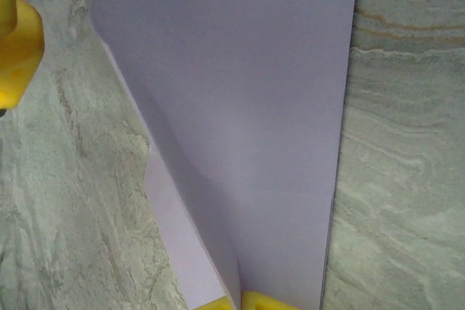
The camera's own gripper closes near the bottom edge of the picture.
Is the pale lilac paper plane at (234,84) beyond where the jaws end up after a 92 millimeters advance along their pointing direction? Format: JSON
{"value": false}
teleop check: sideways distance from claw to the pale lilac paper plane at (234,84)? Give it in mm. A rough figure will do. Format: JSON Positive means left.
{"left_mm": 2}
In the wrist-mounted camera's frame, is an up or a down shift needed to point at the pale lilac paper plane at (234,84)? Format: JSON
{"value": "up"}
